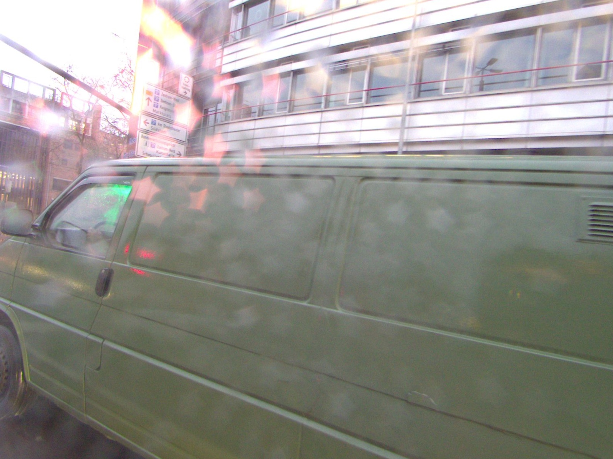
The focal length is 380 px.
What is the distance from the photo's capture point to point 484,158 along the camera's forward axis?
4.72ft

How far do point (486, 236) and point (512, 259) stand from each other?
0.09 metres

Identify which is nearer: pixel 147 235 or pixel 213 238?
pixel 213 238

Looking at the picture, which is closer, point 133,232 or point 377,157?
point 377,157

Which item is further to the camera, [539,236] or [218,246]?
[218,246]

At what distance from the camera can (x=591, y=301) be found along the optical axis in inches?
45.4

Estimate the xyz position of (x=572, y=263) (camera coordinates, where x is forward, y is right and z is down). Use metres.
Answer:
(1.10, 0.74, 0.09)

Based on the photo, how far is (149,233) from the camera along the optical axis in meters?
2.01

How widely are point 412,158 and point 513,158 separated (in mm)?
358

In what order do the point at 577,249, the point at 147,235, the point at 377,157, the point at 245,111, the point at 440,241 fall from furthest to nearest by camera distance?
1. the point at 147,235
2. the point at 245,111
3. the point at 377,157
4. the point at 440,241
5. the point at 577,249

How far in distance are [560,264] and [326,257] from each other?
784mm

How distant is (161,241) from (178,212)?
17cm

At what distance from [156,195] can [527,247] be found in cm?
177

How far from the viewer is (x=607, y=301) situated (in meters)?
1.05

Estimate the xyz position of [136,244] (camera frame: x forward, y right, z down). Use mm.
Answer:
(1999, -927, 79)

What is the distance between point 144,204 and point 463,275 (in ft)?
5.45

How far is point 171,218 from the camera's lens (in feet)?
6.38

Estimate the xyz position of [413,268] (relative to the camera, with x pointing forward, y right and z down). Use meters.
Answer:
(1.37, 0.38, 0.13)

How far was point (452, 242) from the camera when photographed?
4.52 feet

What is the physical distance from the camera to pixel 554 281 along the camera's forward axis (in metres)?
1.20

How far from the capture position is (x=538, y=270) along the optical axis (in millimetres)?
1143

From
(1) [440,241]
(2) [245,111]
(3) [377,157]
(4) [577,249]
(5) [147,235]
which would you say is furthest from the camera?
(5) [147,235]

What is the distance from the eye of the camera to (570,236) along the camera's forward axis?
1.15 meters
